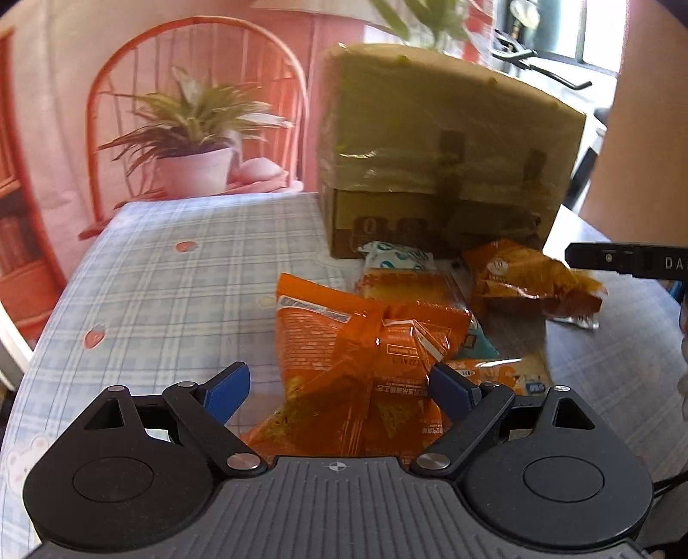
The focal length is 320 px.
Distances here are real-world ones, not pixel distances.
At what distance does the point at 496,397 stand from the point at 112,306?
0.324 meters

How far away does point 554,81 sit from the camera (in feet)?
3.310

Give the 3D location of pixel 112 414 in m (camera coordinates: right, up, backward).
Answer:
(-0.068, -0.037, -0.073)

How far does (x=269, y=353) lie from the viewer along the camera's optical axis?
0.241 meters

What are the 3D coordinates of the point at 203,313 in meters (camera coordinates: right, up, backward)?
(-0.119, -0.020, -0.268)

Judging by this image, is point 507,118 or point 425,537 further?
point 507,118

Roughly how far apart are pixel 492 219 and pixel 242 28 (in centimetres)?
48.2

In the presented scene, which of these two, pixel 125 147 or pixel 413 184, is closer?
pixel 413 184

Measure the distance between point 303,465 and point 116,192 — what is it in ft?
1.920

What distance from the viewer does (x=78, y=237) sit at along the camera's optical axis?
17.43 inches

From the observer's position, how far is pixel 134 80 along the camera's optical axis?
347mm

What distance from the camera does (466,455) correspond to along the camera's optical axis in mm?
60

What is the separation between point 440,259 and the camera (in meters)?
0.354

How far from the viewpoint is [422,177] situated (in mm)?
283

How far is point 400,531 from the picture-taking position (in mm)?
41

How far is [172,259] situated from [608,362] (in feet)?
1.616

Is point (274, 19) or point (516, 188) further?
point (274, 19)

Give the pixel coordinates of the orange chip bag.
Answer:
(357, 370)
